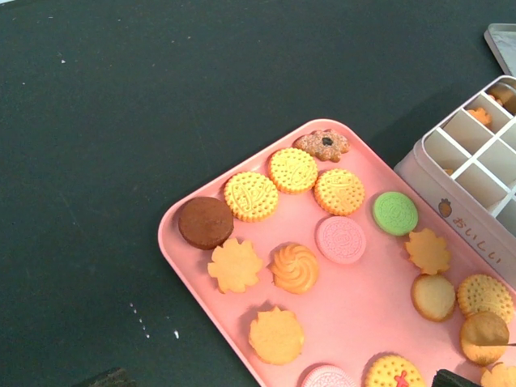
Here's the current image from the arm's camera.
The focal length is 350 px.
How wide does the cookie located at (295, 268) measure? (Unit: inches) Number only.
1.6

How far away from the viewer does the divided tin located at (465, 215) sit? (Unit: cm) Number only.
31.6

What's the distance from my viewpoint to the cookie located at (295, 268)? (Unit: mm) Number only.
283

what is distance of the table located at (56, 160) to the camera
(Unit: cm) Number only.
30.7

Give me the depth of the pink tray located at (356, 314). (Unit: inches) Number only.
11.3

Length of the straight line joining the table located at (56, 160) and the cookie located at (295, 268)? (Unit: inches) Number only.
9.0

